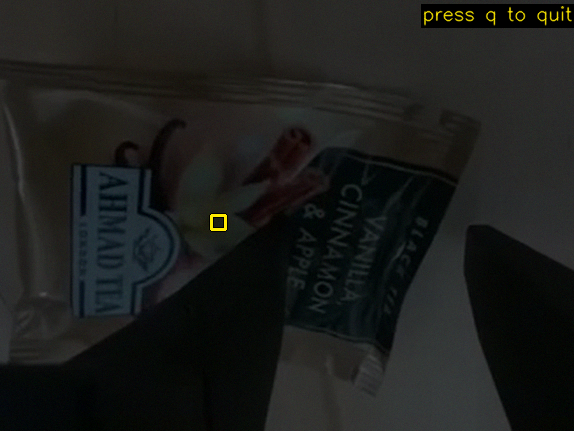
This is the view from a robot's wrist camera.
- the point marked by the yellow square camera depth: 9.4 cm
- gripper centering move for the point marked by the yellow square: 2.7 cm left / 1.0 cm up
